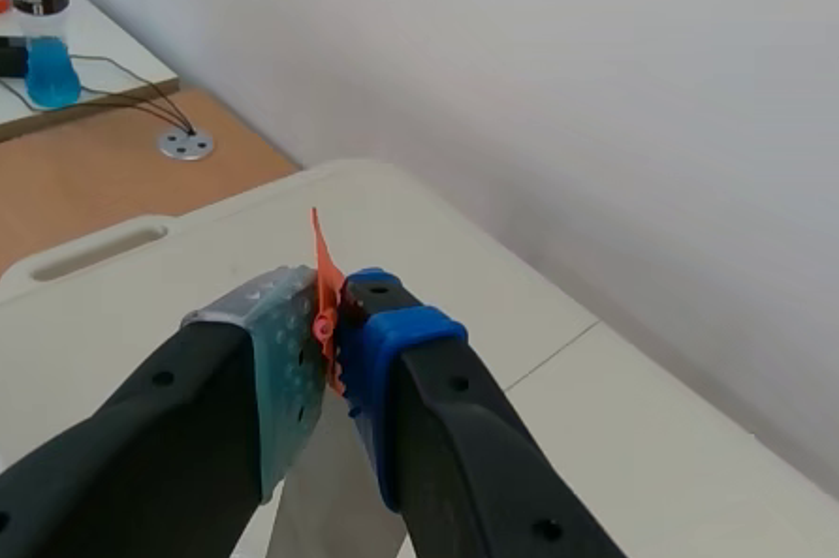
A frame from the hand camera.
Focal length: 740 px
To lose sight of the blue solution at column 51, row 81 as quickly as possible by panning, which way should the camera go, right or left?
Right.
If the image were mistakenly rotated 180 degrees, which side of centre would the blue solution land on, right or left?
Right.
